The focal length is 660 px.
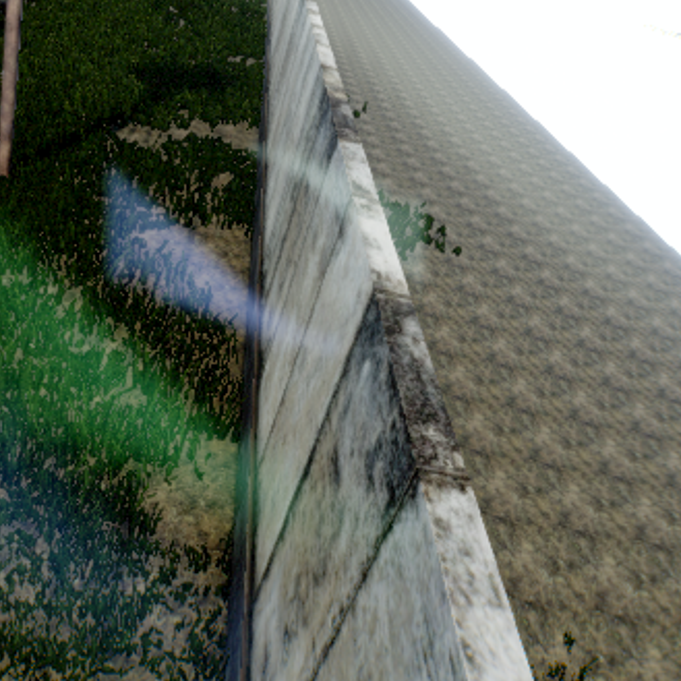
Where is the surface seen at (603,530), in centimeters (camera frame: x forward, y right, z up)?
(858, 307, -215)

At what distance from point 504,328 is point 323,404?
8.02 metres

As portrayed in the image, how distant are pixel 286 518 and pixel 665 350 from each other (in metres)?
10.4

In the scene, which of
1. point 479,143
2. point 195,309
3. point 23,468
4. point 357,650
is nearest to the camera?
point 357,650

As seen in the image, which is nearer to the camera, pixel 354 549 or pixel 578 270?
pixel 354 549

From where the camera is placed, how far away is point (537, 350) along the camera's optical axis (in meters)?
11.5

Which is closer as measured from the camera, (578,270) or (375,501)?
(375,501)

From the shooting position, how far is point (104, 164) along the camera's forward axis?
1206cm

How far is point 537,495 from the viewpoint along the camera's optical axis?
8686mm

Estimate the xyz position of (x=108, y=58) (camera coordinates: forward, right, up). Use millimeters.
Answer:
(16136, -6124, 7433)

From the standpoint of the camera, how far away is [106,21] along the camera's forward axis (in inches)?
747

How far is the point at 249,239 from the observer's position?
37.7ft

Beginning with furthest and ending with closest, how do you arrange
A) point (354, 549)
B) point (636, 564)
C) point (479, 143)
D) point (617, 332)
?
1. point (479, 143)
2. point (617, 332)
3. point (636, 564)
4. point (354, 549)

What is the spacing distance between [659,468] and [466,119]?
1615cm

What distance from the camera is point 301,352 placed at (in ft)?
17.4

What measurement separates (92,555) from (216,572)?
3.74 feet

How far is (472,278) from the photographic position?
12.9 m

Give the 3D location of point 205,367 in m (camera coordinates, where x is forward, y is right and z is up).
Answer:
(8.35, -1.70, -0.29)

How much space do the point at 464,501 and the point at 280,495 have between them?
263 cm

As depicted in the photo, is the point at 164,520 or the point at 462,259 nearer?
the point at 164,520

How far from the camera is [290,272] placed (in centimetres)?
661

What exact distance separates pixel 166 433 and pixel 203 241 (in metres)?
4.56

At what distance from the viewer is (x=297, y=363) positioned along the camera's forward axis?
5391 mm
